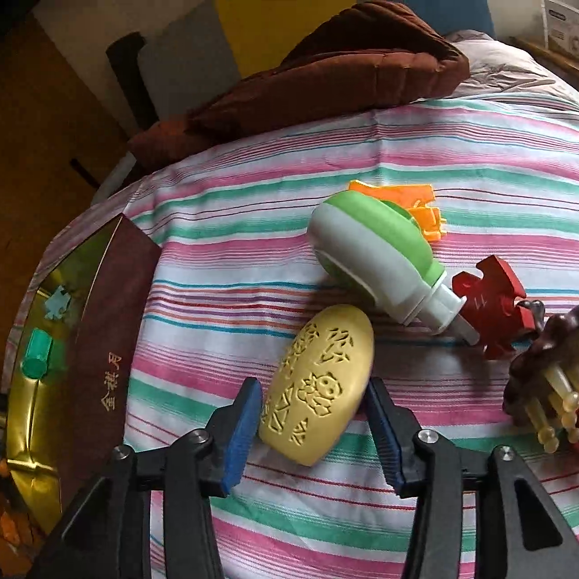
The estimated width of the yellow egg-shaped soap at <319, 388> is 1.5 inches.
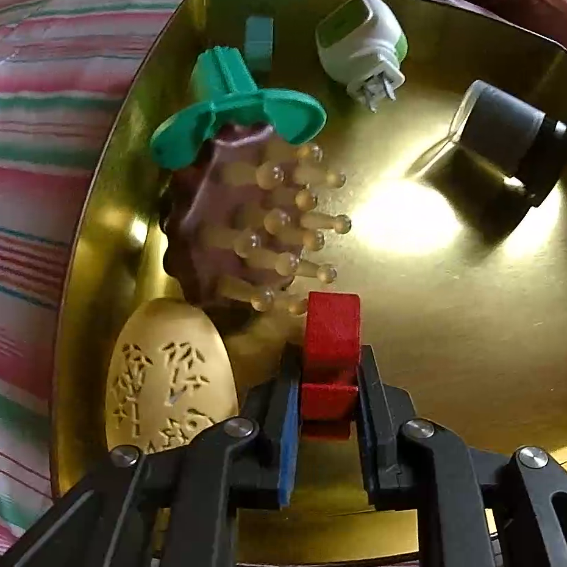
The estimated width of the red block at <330, 354> is 0.7 inches.
